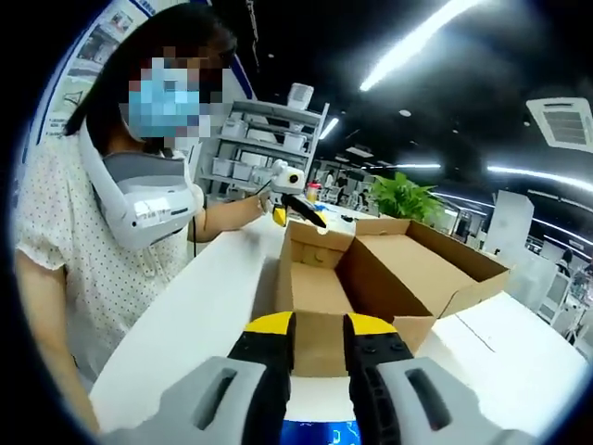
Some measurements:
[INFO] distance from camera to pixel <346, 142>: 498.0 centimetres
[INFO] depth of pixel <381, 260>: 29.9 centimetres
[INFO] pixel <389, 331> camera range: 8.2 centimetres
